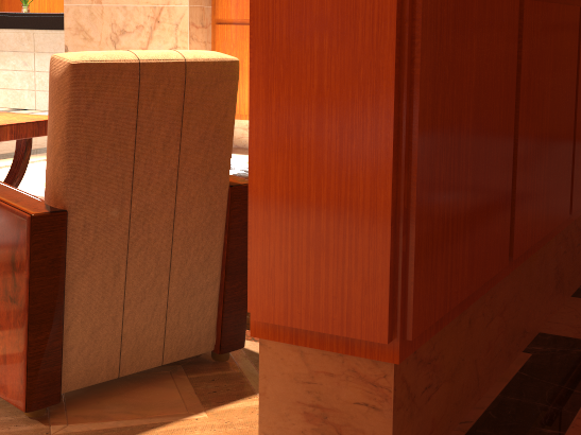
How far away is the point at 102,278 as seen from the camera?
2539mm

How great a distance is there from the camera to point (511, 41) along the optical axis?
249 cm

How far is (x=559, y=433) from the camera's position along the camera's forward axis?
246 centimetres

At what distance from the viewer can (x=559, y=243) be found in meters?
3.42

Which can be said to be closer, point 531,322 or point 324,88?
point 324,88

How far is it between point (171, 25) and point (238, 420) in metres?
5.69

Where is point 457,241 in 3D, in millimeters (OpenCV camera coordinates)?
(398, 56, 2241)

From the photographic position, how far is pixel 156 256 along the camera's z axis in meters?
2.64

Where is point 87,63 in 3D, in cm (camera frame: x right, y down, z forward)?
(-50, -38, 232)

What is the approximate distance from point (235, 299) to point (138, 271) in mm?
379

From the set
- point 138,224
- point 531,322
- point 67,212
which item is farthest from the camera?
point 531,322

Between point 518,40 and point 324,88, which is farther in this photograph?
point 518,40

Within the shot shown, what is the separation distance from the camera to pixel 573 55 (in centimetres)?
318

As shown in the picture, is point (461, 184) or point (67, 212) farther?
point (67, 212)

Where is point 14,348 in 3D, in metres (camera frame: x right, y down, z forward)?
(-0.71, 0.33, 2.48)

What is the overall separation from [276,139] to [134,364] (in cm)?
96

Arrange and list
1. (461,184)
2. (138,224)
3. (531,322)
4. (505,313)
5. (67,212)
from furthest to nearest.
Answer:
1. (531,322)
2. (505,313)
3. (138,224)
4. (67,212)
5. (461,184)

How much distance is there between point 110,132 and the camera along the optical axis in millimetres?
2418

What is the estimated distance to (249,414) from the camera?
258cm

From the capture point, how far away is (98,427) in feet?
8.19

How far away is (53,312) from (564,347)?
5.44 ft

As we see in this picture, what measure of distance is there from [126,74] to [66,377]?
821mm

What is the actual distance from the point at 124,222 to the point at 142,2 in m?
5.67
